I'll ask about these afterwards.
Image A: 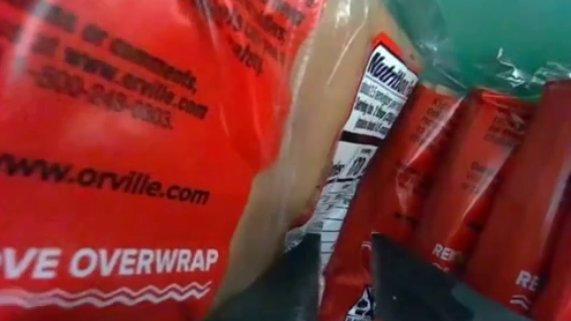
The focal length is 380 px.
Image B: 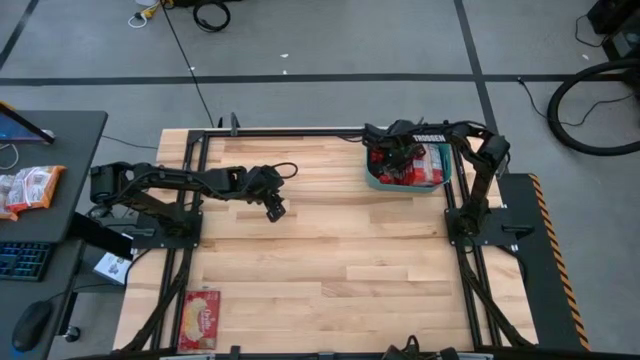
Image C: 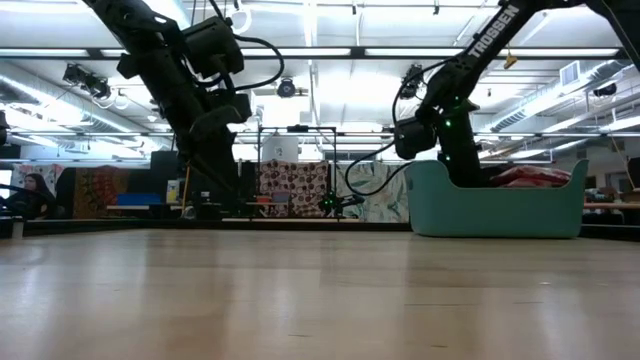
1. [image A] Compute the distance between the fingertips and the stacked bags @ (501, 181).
1.8 inches
